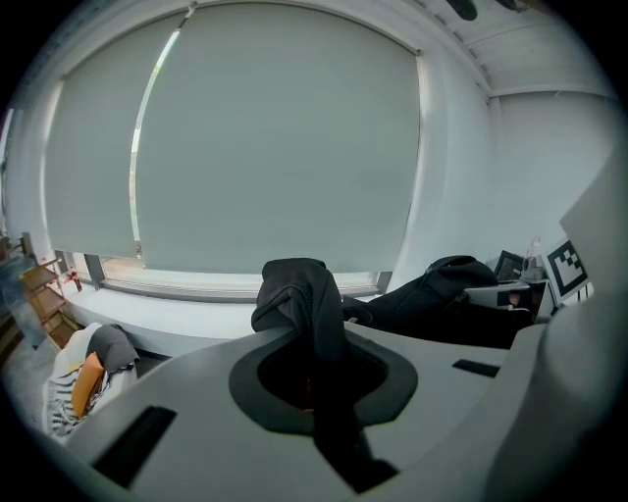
distance camera the spot at pixel (293, 158)
A rough figure will do. Answer in a sentence.
Answer: The depth of the spot at pixel (293, 158) is 61 cm.
distance from camera to the spot at pixel (218, 262)? A rough figure will do. Answer in a sentence.
Answer: The spot at pixel (218, 262) has a depth from the camera of 69 cm.
What distance separates the spot at pixel (412, 229) from the spot at pixel (330, 256)? A rough figure will do. Answer in a sentence.
Answer: The 3D distance between the spot at pixel (412, 229) and the spot at pixel (330, 256) comes to 61 cm.
Along the viewing direction, how far away is the spot at pixel (330, 256)? A rough figure will do. Answer in a sentence.
Answer: From the lens, the spot at pixel (330, 256) is about 84 cm away.
